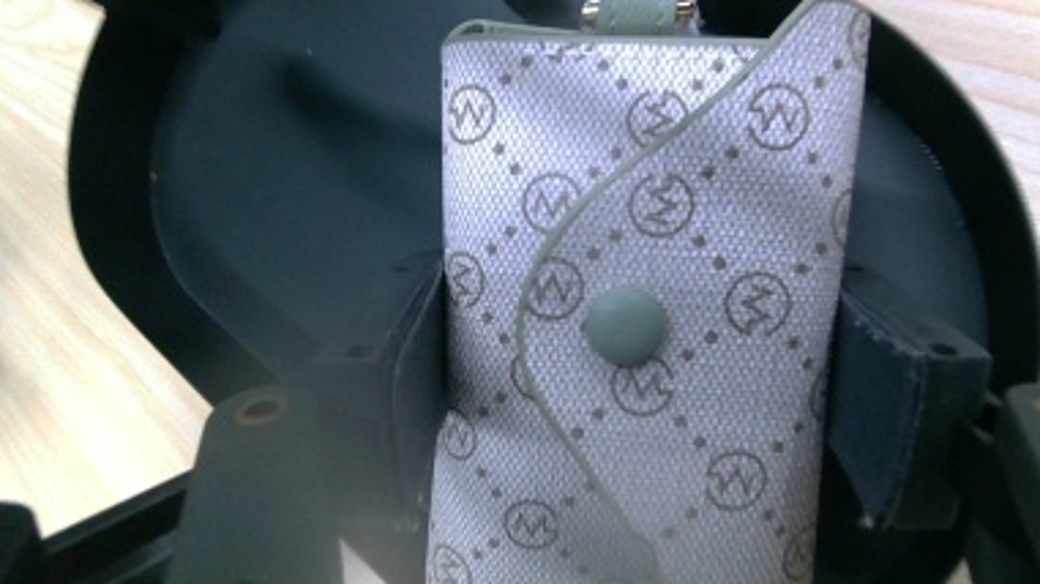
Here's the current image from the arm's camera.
How far should the jaws open to grab the round grey snap at pixel (626, 309)? No need to be exact. Approximately 1 cm
Measure the straight-line distance from the round grey snap at pixel (626, 309) to the patterned key pouch at pixel (651, 154). No need to be exact. Approximately 2 cm
What's the distance to the round grey snap at pixel (626, 309) from the camera position? No need to be exact. Approximately 8 cm
